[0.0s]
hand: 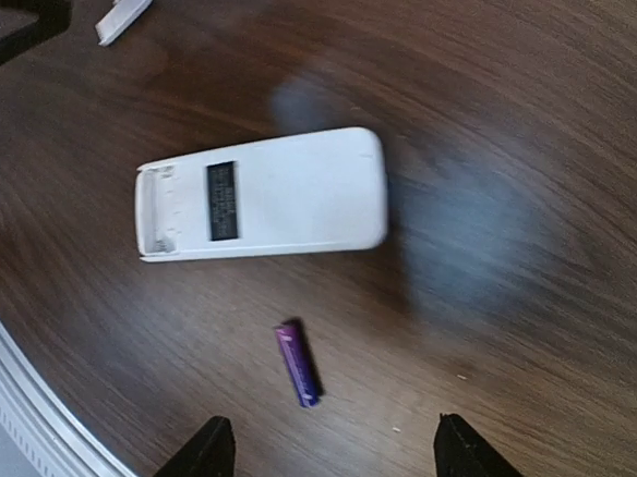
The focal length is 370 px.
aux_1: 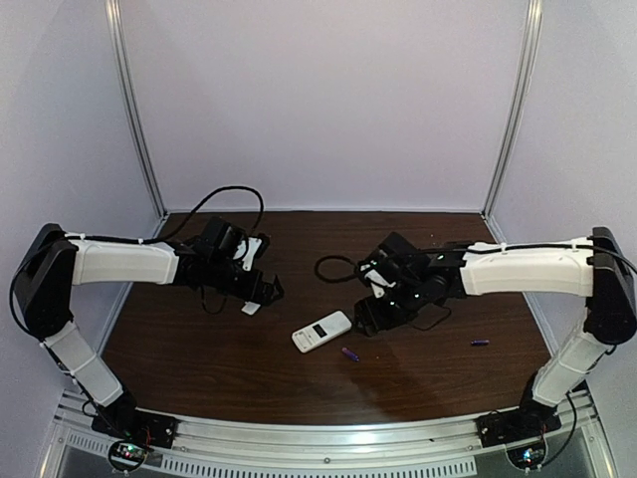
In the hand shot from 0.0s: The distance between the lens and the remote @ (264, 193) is 16 cm.
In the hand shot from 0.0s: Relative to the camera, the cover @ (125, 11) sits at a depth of 21 cm.
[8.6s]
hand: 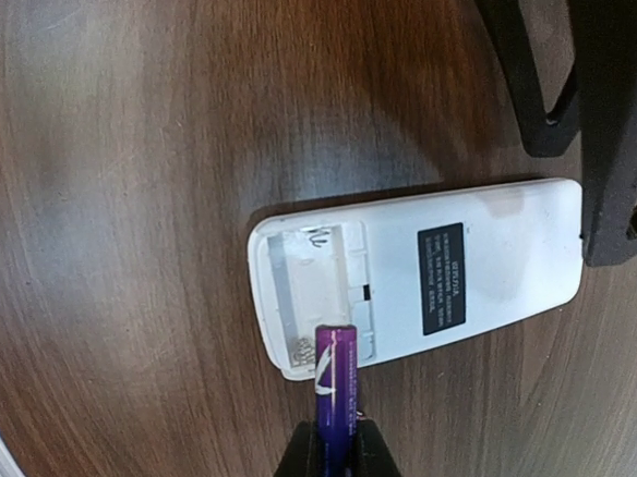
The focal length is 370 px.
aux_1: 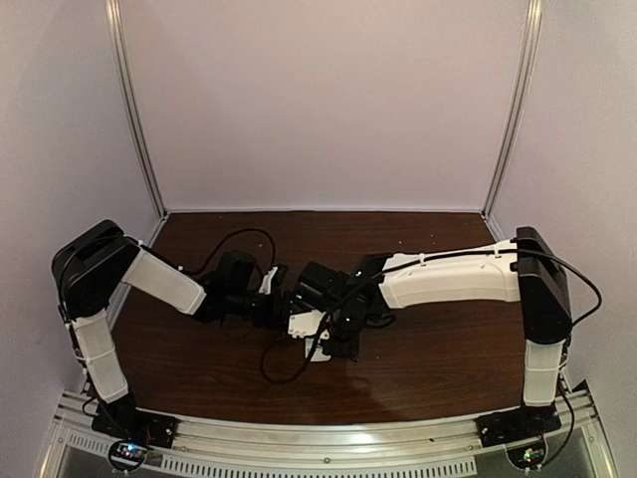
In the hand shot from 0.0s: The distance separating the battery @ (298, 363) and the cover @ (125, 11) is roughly 27 cm.
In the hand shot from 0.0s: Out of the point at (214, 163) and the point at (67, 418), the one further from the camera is the point at (67, 418).
